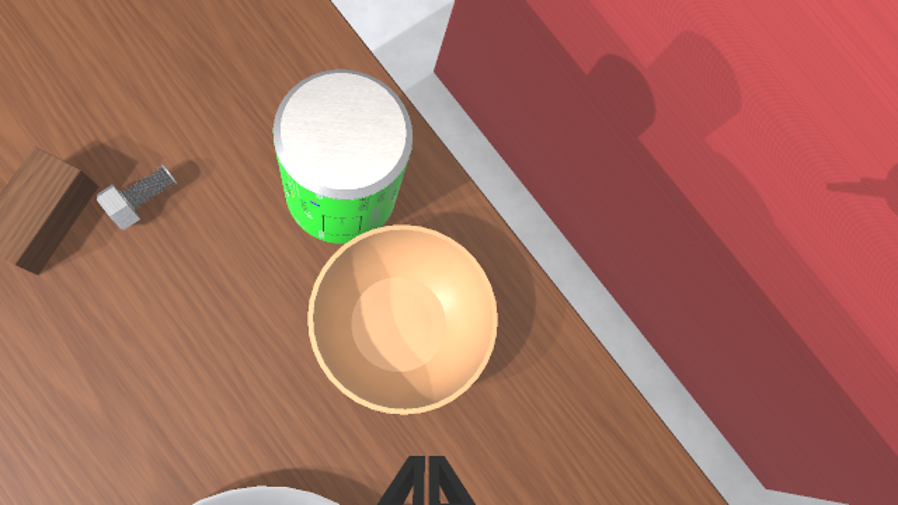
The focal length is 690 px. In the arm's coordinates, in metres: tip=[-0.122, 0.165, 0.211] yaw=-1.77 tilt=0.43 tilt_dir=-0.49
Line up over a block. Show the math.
Block: at (41, 208)
Where the gripper would land: (366, 429)
Offset right in the picture ≈ -0.196 m
Offset up in the picture ≈ 0.128 m
Picture right, in the arm's axes = (cos(yaw), sin(yaw)) = (cos(-1.77), sin(-1.77)) = (-0.198, -0.980)
Picture up, in the arm's axes = (-sin(yaw), cos(yaw)) = (0.980, -0.198)
Move = offset right × picture right + offset up × picture up = -0.196 × (-0.198, -0.980) + 0.128 × (0.980, -0.198) = (0.164, 0.167) m
New position = tip + move = (-0.122, 0.165) + (0.164, 0.167) = (0.042, 0.332) m
Distance to move = √(0.164² + 0.167²) = 0.234 m
Lined up before moving (within 0.02 m)? 0.234 ≥ 0.02, so no
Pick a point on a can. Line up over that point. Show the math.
Can: at (341, 153)
Where the gripper would land: (366, 429)
Offset right in the picture ≈ -0.023 m
Offset up in the picture ≈ 0.144 m
Picture right, in the arm's axes = (cos(yaw), sin(yaw)) = (cos(-1.77), sin(-1.77)) = (-0.198, -0.980)
Picture up, in the arm's axes = (-sin(yaw), cos(yaw)) = (0.980, -0.198)
Move = offset right × picture right + offset up × picture up = -0.023 × (-0.198, -0.980) + 0.144 × (0.980, -0.198) = (0.146, -0.006) m
New position = tip + move = (-0.122, 0.165) + (0.146, -0.006) = (0.024, 0.159) m
Distance to move = √(0.146² + (-0.006)²) = 0.146 m
Lined up before moving (within 0.02 m)? 0.146 ≥ 0.02, so no
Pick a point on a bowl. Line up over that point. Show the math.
Bowl: at (403, 319)
Where the gripper would land: (366, 429)
Offset right in the picture ≈ 0.021 m
Offset up in the picture ≈ 0.071 m
Picture right, in the arm's axes = (cos(yaw), sin(yaw)) = (cos(-1.77), sin(-1.77)) = (-0.198, -0.980)
Picture up, in the arm's axes = (-sin(yaw), cos(yaw)) = (0.980, -0.198)
Move = offset right × picture right + offset up × picture up = 0.021 × (-0.198, -0.980) + 0.071 × (0.980, -0.198) = (0.065, -0.035) m
New position = tip + move = (-0.122, 0.165) + (0.065, -0.035) = (-0.057, 0.130) m
Distance to move = √(0.065² + (-0.035)²) = 0.074 m
Lined up before moving (within 0.02 m)? 0.074 ≥ 0.02, so no
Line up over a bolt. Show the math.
Bolt: at (132, 197)
Where the gripper would land: (366, 429)
Offset right in the picture ≈ -0.151 m
Offset up in the picture ≈ 0.141 m
Picture right, in the arm's axes = (cos(yaw), sin(yaw)) = (cos(-1.77), sin(-1.77)) = (-0.198, -0.980)
Picture up, in the arm's axes = (-sin(yaw), cos(yaw)) = (0.980, -0.198)
Move = offset right × picture right + offset up × picture up = -0.151 × (-0.198, -0.980) + 0.141 × (0.980, -0.198) = (0.168, 0.120) m
New position = tip + move = (-0.122, 0.165) + (0.168, 0.120) = (0.046, 0.285) m
Distance to move = √(0.168² + 0.120²) = 0.206 m
Lined up before moving (within 0.02 m)? 0.206 ≥ 0.02, so no
